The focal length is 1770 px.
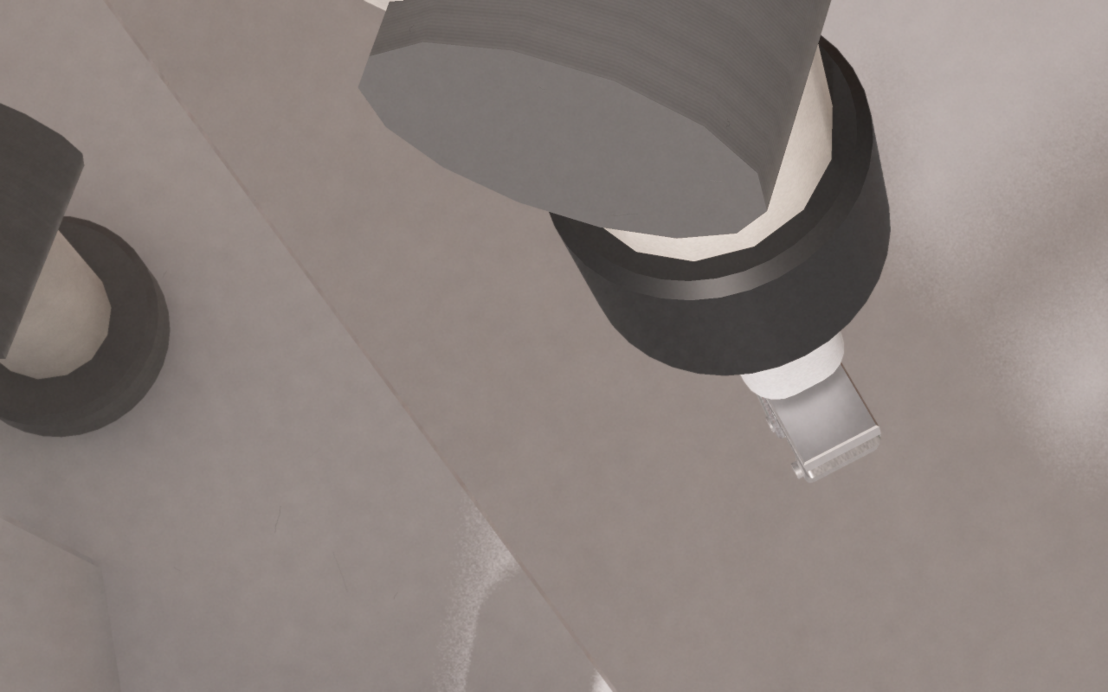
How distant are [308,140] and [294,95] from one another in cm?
4.6

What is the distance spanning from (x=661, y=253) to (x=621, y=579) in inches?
45.93

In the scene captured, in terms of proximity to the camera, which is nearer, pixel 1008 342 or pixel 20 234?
pixel 20 234

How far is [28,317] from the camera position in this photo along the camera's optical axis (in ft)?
2.31

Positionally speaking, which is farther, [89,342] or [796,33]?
[89,342]

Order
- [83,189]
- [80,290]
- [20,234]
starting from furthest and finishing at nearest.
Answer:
1. [83,189]
2. [80,290]
3. [20,234]

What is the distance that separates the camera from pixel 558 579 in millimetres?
1514

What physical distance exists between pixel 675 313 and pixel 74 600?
1.442 ft

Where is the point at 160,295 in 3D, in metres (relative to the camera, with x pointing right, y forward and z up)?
(-0.182, 0.815, 0.023)

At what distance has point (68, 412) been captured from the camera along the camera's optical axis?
783mm

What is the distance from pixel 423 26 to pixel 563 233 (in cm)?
10.4

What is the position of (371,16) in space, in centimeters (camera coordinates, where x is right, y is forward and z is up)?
(-16.9, 163.7, 30.6)

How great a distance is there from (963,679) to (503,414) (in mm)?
454

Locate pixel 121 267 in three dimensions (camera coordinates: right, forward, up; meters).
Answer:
(-0.196, 0.799, 0.035)

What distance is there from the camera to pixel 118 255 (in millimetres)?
800

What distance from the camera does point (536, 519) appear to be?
1527 millimetres

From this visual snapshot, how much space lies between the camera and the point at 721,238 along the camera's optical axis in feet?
1.19

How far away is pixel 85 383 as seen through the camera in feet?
2.58

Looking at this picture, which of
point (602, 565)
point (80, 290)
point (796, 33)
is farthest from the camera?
point (602, 565)

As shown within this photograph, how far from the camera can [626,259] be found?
0.37m

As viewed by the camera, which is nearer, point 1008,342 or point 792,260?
point 792,260

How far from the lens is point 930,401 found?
1.56 m

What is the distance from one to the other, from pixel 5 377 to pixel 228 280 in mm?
112
